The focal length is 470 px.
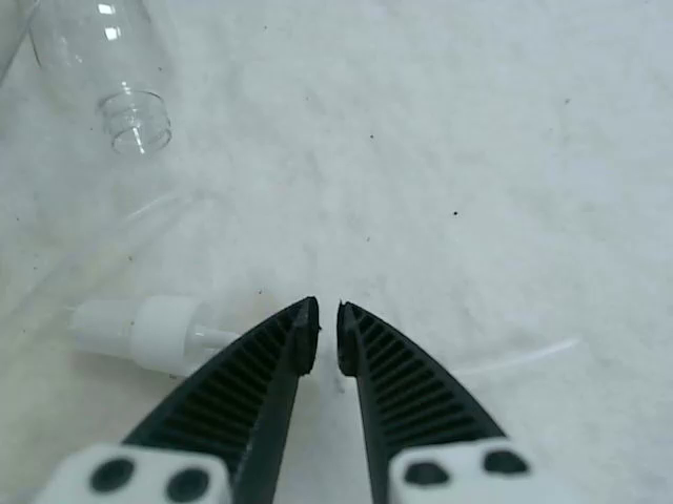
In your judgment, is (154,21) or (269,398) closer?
(269,398)

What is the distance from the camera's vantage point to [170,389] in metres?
0.15

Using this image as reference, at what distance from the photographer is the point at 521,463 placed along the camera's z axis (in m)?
0.07

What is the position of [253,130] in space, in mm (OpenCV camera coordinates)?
(-33, -43, 169)

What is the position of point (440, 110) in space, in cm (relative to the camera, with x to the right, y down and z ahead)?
(3.3, -5.0, 16.6)

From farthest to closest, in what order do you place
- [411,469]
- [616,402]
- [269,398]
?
[616,402] → [269,398] → [411,469]

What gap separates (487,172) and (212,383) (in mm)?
113

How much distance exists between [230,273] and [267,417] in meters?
0.07

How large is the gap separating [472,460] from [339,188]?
107 mm

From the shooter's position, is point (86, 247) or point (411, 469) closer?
point (411, 469)

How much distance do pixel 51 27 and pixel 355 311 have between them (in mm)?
160

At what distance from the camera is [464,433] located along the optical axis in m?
0.09

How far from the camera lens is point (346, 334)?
0.400 ft

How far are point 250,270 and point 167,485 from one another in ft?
0.31

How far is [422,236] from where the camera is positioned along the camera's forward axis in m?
0.16

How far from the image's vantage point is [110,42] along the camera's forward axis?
17.7 cm

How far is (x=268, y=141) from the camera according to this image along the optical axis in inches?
6.60

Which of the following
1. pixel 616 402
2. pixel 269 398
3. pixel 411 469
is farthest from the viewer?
pixel 616 402

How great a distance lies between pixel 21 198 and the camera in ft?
0.55

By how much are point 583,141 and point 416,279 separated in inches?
2.92

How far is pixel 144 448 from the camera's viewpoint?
3.06 inches

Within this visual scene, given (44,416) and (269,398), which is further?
(44,416)

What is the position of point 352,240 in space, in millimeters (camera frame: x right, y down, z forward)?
(2, -4, 159)
